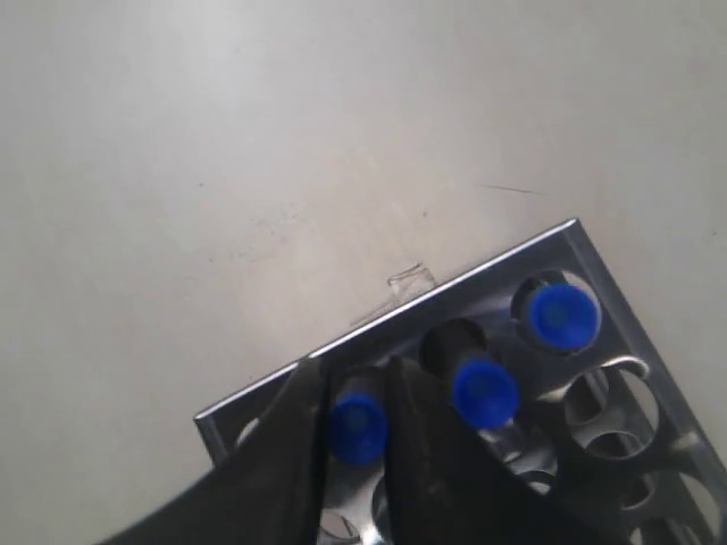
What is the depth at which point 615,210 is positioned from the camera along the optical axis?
22.0 cm

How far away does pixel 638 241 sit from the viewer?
0.714 ft

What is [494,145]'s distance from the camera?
22.8cm

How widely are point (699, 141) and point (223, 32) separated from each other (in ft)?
0.660

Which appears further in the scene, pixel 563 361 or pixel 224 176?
pixel 224 176

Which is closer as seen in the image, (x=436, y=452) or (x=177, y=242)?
(x=436, y=452)

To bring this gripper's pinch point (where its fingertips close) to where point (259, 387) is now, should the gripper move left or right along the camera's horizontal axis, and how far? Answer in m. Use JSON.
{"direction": "left", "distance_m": 0.025}

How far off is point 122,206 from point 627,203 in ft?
0.685

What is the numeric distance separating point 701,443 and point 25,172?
27.0cm

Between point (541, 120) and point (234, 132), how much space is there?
0.128m

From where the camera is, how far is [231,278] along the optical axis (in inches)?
9.24

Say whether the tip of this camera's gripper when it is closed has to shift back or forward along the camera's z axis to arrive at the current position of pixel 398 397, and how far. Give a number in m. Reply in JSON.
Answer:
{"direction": "back", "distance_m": 0.022}

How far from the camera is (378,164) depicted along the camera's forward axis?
232 millimetres

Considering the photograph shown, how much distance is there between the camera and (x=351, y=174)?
233 millimetres

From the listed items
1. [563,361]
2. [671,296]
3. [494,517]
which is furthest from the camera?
[671,296]

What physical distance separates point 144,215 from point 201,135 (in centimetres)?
4.2

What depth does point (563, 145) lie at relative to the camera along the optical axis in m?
0.225

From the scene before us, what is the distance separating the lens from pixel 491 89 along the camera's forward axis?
23.1 cm

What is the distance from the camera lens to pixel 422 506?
70mm

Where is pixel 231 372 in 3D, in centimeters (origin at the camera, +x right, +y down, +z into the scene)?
(-5.4, 5.1, 23.0)

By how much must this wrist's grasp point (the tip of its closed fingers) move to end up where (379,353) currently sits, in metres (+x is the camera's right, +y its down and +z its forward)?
(0.005, -0.006, 0.018)

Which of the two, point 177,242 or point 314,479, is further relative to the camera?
point 177,242

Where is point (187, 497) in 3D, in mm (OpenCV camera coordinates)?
(-21, 30, 68)

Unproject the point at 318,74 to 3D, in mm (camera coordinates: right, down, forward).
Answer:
(-19, -75, 240)

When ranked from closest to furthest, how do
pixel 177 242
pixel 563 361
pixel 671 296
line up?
pixel 563 361
pixel 671 296
pixel 177 242

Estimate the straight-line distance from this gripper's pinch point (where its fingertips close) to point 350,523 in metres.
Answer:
0.041

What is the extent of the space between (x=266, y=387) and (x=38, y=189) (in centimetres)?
17.3
